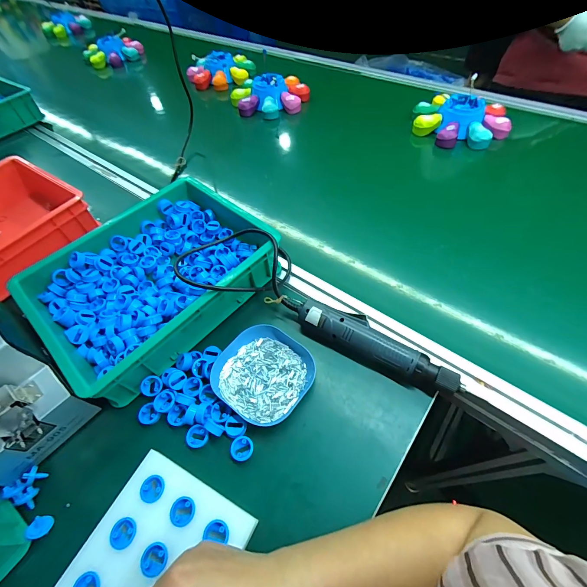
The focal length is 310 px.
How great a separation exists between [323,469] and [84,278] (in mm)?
464

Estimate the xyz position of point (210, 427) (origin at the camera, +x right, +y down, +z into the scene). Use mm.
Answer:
(-105, 170, 391)

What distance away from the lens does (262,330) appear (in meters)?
0.469

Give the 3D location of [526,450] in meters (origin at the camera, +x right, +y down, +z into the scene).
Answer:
(0.314, 0.211, 0.415)

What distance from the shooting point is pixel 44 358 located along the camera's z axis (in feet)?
1.251

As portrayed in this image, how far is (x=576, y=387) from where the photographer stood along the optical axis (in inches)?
59.53

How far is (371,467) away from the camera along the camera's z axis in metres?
0.366

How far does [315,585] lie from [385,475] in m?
0.155

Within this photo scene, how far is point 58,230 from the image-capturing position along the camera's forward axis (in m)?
0.579

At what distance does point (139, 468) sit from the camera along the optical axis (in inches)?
14.51

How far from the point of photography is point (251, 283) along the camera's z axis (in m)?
0.499

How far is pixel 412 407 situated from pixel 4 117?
4.149 feet

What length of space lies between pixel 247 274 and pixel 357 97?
67.67 inches

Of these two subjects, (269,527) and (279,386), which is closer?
(269,527)

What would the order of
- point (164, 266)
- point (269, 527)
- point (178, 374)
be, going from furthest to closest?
point (164, 266) → point (178, 374) → point (269, 527)

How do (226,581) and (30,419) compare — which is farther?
(30,419)

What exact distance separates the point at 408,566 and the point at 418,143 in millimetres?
875

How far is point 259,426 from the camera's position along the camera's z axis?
395mm

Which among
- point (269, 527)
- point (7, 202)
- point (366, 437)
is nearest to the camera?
point (269, 527)

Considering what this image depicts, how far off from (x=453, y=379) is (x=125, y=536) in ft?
1.353

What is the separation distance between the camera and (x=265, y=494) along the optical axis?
363 mm

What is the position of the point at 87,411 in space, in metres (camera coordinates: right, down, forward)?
(-0.276, 0.158, 0.413)

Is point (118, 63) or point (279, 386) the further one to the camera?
point (118, 63)
